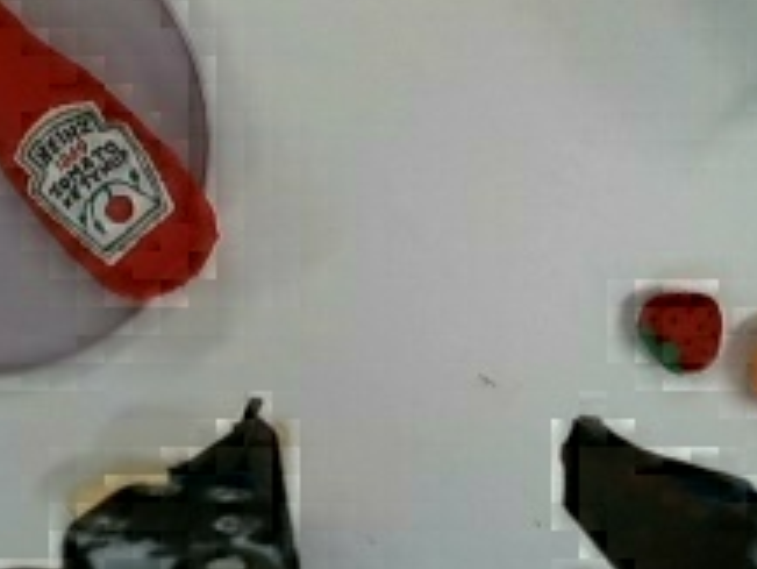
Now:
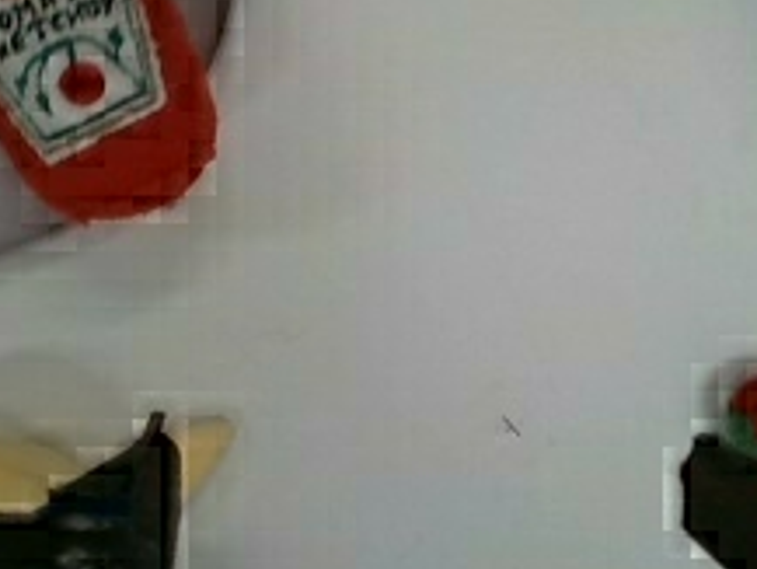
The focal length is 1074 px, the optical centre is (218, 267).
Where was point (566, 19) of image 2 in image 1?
out of view
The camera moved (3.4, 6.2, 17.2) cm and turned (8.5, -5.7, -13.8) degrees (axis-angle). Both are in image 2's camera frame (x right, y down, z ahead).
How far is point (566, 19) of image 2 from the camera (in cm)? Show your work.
In image 1: out of view, so can't triangulate
Estimated depth ≈ 38.7 cm
